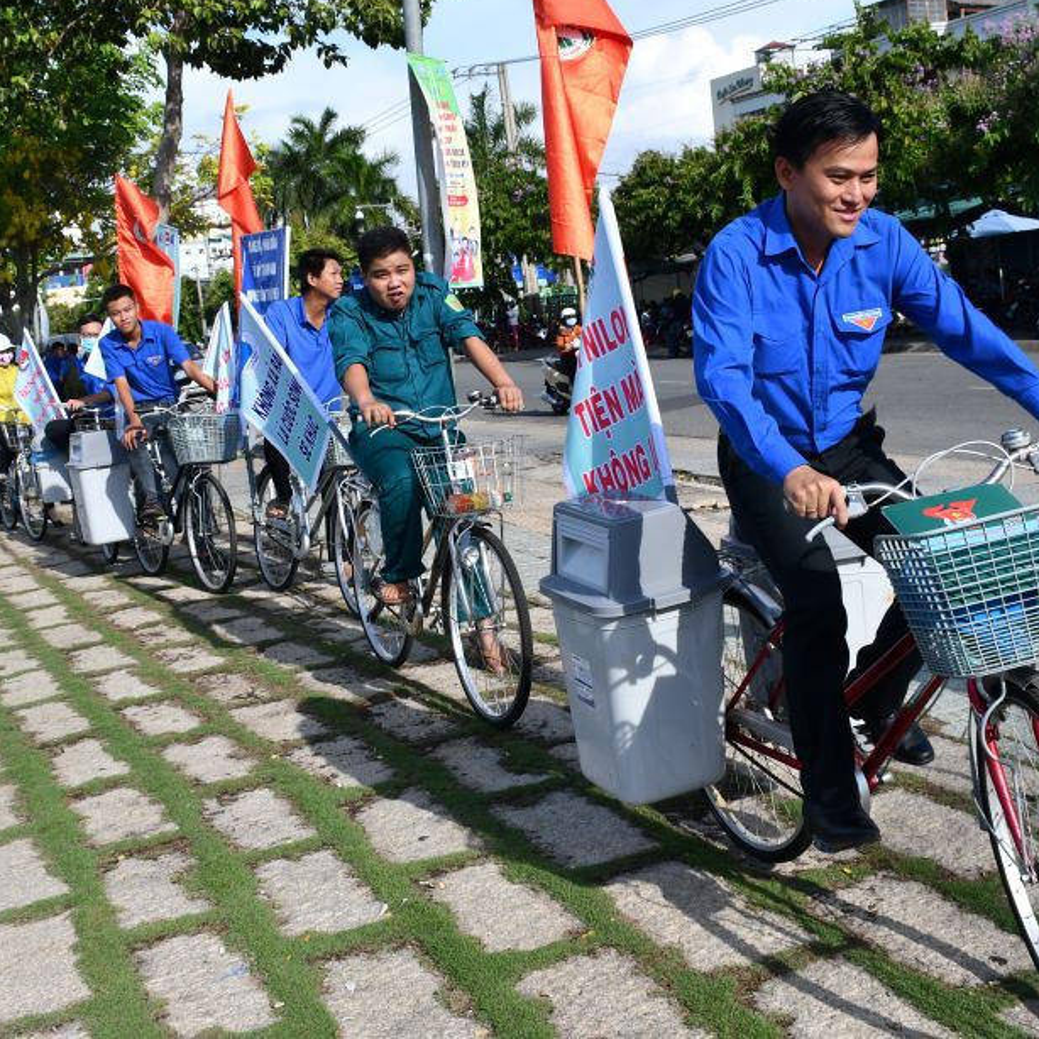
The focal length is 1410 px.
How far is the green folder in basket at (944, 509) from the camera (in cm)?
266.2
